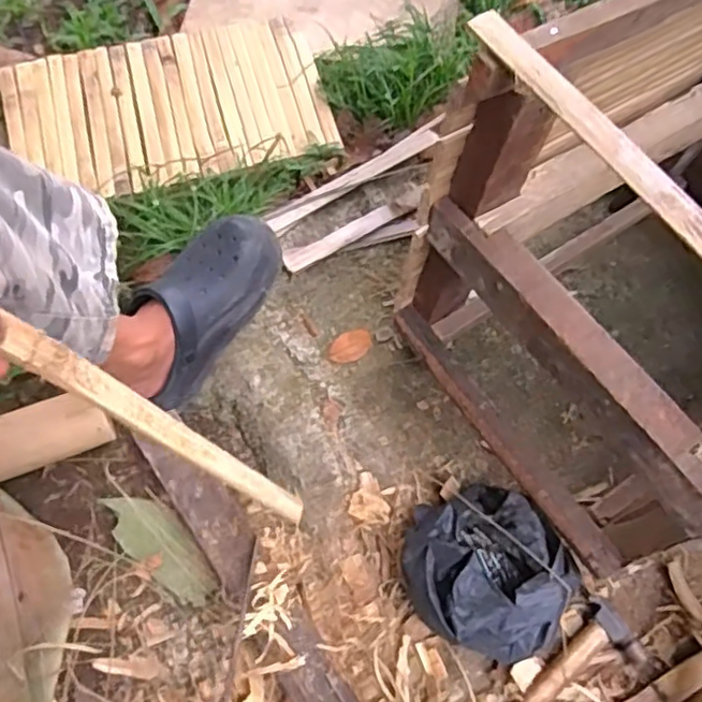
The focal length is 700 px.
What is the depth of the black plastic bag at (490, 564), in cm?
73.1
